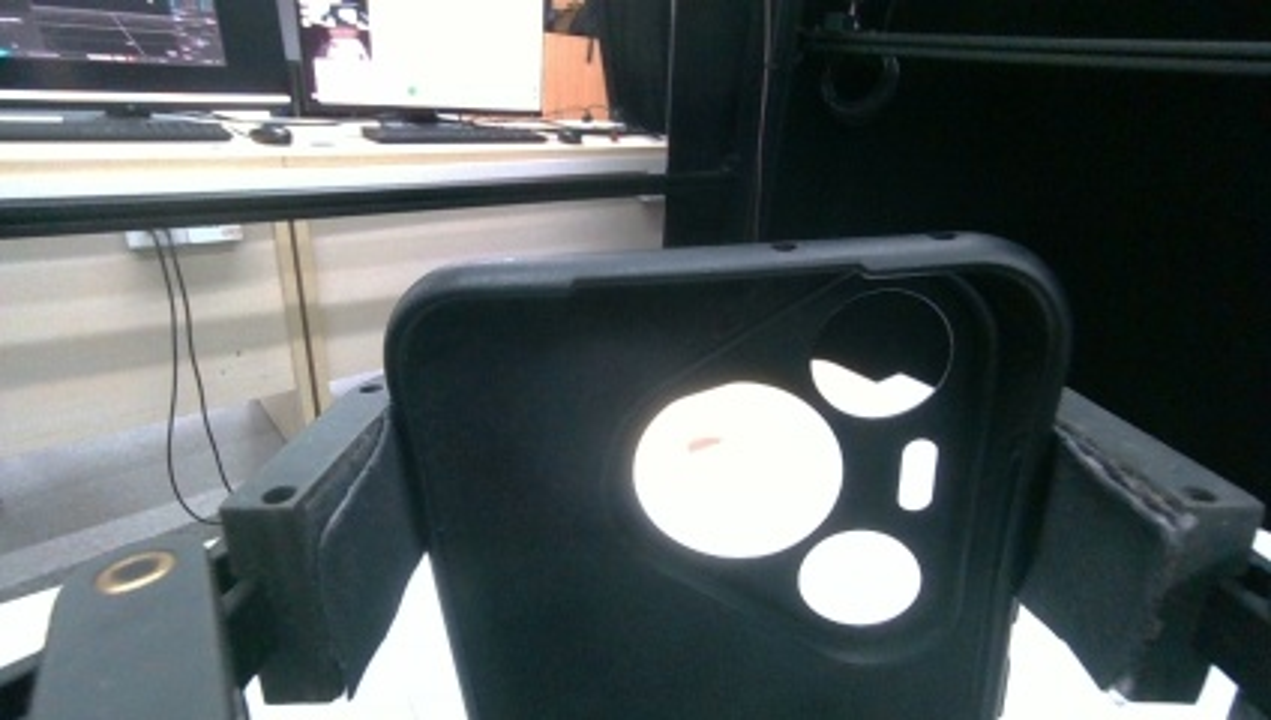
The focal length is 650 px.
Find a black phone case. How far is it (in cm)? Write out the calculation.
Pixel: (610, 622)
Edge pixels: (421, 491), (1035, 473)
Size in pixels = √((1035 - 421)² + (491 - 473)²) = 614 px
Physical size ≈ 7.8 cm
Distance from the camera = focal length · physical size / size in pixels = 650 · 7.8 / 614 = 8.3 cm
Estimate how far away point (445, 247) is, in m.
1.54
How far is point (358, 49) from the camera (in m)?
1.54
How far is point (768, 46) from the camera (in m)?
1.35
